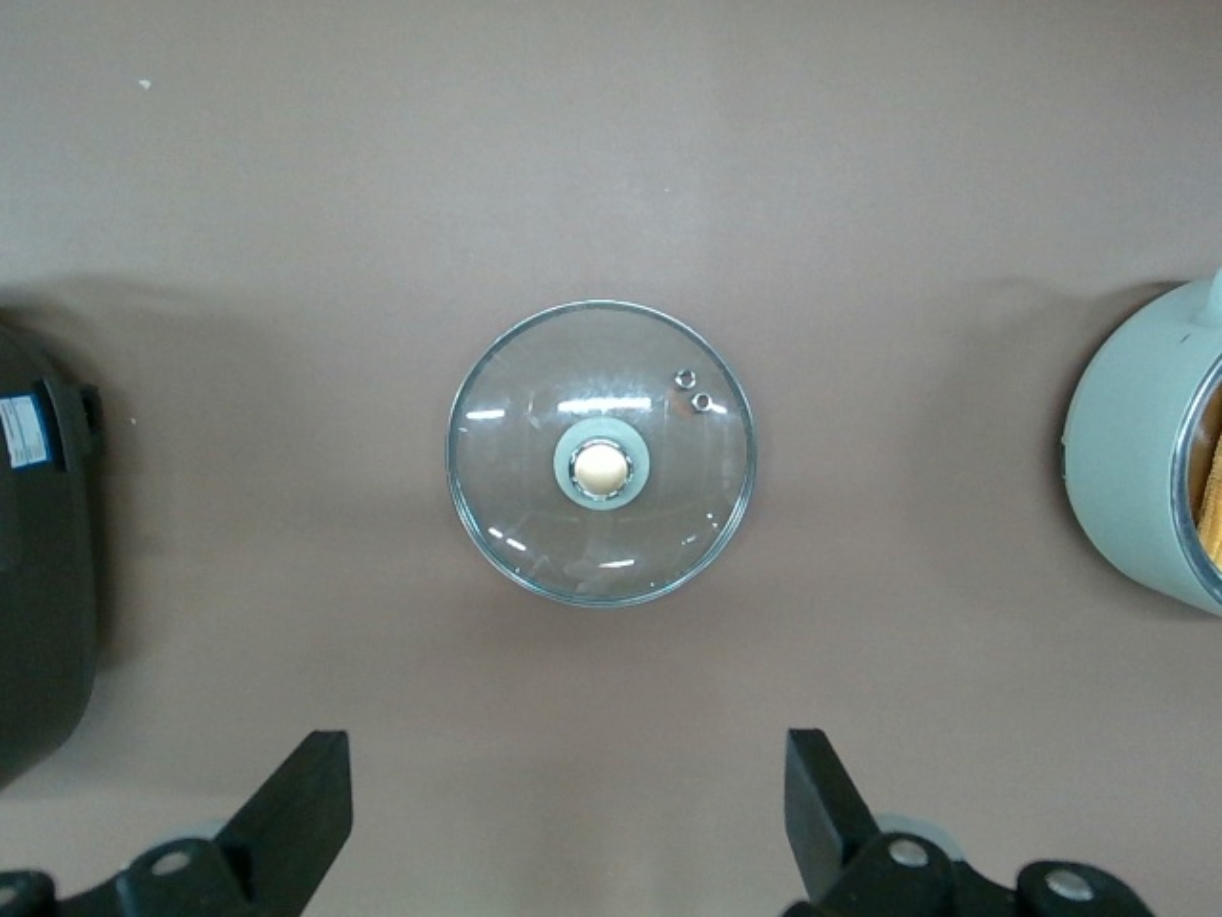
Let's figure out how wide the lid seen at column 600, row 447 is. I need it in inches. 9.4 in
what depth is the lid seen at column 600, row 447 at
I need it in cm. 51.6 cm
